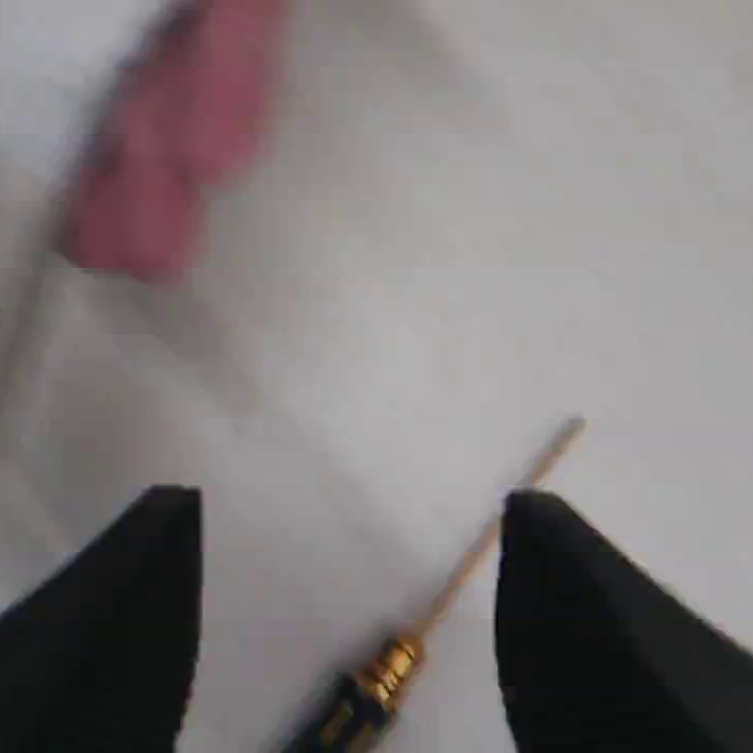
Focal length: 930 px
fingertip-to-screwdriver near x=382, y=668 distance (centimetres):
15.8
